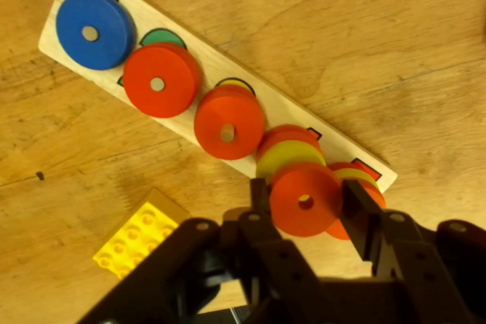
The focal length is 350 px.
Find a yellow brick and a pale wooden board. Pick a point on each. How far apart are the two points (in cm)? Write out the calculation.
Yellow brick: at (160, 214), depth ≈ 21.8 cm
Pale wooden board: at (284, 112), depth ≈ 19.9 cm
Offset across the image ≈ 9.8 cm
Depth offset = 21.8 - 19.9 = 1.9 cm
Total distance = √(offset across the image² + depth offset²) = √(9.8² + 1.9²) = 10.0 cm
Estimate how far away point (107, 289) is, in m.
0.271
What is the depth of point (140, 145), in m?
0.219
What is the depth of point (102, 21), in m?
0.171
